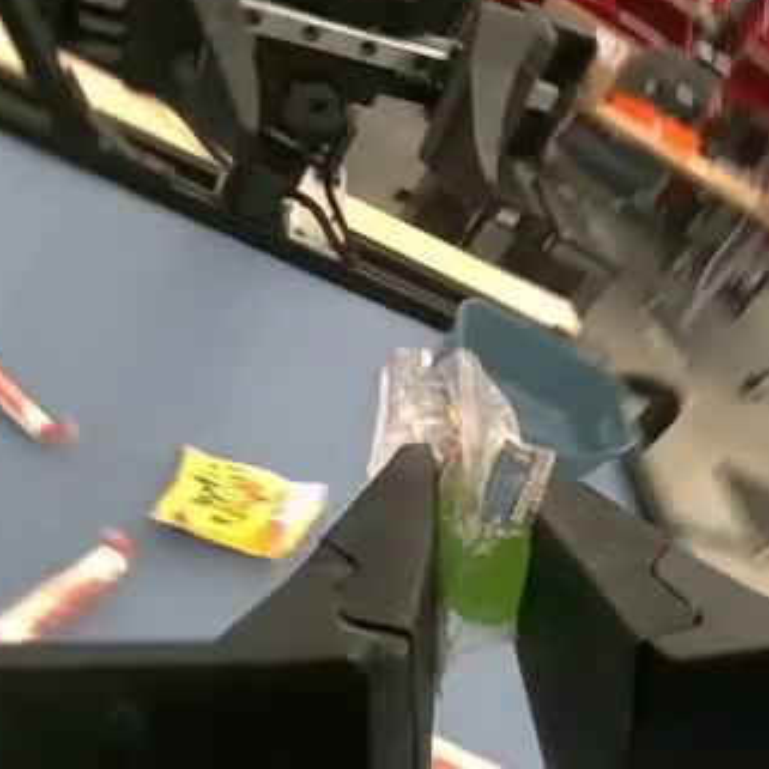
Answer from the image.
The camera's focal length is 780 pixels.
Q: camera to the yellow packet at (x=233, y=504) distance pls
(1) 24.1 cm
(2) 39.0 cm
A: 2
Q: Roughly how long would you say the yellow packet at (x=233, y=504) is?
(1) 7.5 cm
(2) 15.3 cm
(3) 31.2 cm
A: 1
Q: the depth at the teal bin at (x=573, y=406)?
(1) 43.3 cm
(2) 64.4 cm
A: 2
